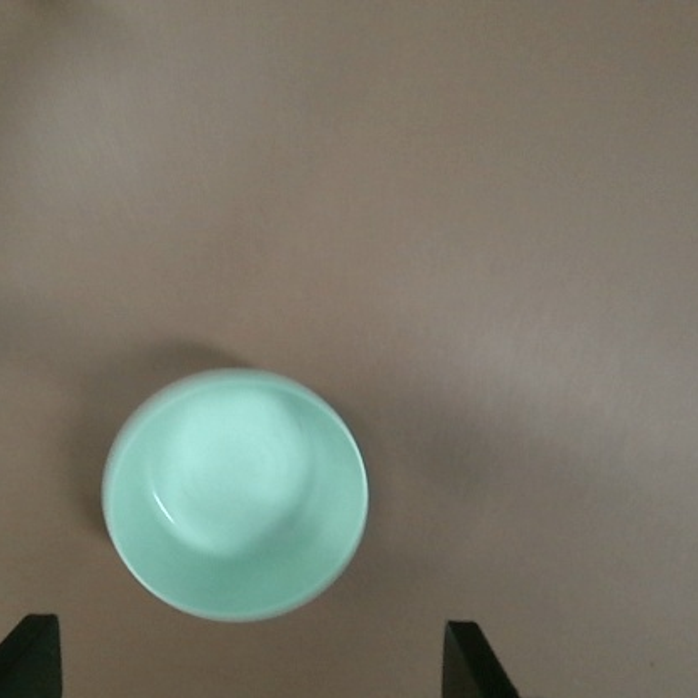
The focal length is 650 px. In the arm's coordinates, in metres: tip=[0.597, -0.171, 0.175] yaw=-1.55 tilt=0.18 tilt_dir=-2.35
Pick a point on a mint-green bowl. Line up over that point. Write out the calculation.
Mint-green bowl: at (234, 482)
Going straight down, the gripper lands at: (230, 459)
Gap right in the picture: about 0.002 m
Gap up in the picture: about -0.013 m
Picture right, in the arm's axes = (cos(yaw), sin(yaw)) = (cos(-1.55), sin(-1.55)) = (0.021, -1.000)
Picture up, in the arm's axes = (-sin(yaw), cos(yaw)) = (1.000, 0.021)
Move = gap right * picture right + gap up * picture up = 0.002 * (0.021, -1.000) + (-0.013) * (1.000, 0.021) = (-0.013, -0.002) m
New position = tip + move = (0.597, -0.171) + (-0.013, -0.002) = (0.584, -0.173) m
Length of the move = sqrt((-0.013)^2 + (-0.002)^2) = 0.013 m
Lined up already (within 0.02 m)? 0.013 < 0.02, so yes
